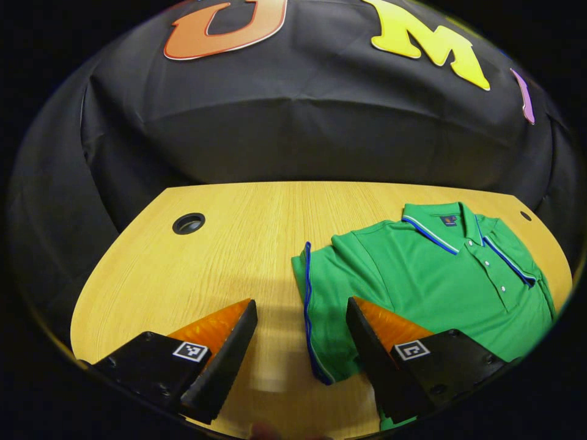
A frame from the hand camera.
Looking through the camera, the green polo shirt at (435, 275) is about 16.4 centimeters away.
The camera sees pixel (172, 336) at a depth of 7.4 centimeters.
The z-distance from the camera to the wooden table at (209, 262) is 19.4 centimeters.
